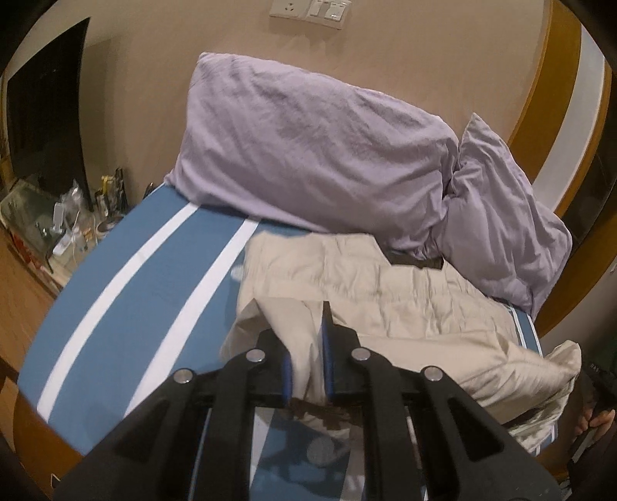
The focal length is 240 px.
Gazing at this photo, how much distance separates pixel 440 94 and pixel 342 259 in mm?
448

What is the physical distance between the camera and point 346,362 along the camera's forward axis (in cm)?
7.5

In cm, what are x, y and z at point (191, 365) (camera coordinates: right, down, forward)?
(-14.1, 13.9, 23.9)

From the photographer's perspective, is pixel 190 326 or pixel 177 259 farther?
pixel 177 259

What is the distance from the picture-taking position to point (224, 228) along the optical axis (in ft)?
1.38

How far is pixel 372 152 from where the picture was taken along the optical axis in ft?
1.32

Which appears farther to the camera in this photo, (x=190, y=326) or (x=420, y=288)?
(x=420, y=288)

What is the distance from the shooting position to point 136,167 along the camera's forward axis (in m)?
0.65

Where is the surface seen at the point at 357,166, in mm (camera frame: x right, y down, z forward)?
(93, -156, 408)

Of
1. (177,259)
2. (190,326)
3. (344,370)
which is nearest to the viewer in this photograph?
(344,370)

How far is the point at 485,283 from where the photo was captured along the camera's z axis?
49.5cm

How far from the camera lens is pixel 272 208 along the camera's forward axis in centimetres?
46.2

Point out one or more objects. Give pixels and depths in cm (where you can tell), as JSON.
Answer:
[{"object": "beige puffer jacket", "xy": [386, 305], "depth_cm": 33.3}, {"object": "cluttered side table", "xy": [58, 231]}]

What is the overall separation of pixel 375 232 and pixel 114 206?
2.964ft

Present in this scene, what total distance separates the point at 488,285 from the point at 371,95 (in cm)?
54.8

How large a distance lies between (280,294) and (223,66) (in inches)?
18.89

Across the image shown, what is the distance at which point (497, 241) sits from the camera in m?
0.43

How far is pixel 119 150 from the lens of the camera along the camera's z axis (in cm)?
60.7
